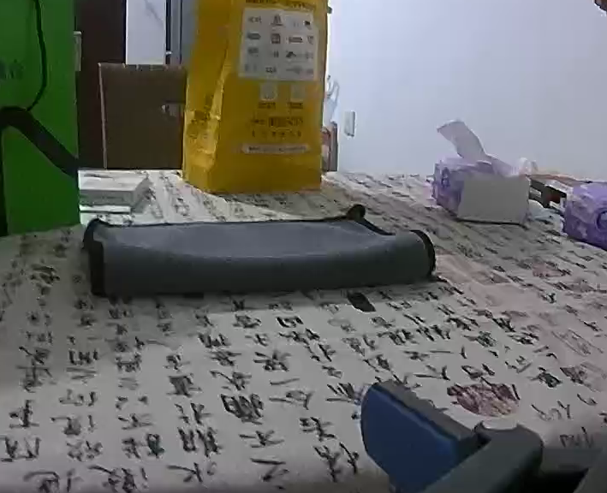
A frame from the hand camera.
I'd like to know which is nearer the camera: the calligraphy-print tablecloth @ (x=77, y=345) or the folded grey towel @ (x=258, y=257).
the calligraphy-print tablecloth
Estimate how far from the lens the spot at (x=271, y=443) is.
0.305 metres
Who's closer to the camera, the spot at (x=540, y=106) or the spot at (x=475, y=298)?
the spot at (x=475, y=298)
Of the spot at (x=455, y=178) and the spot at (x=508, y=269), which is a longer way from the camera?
the spot at (x=455, y=178)
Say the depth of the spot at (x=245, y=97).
0.821 metres
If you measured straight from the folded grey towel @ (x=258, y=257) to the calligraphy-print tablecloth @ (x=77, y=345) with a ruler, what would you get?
0.171 metres
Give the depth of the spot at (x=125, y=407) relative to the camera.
0.321 metres
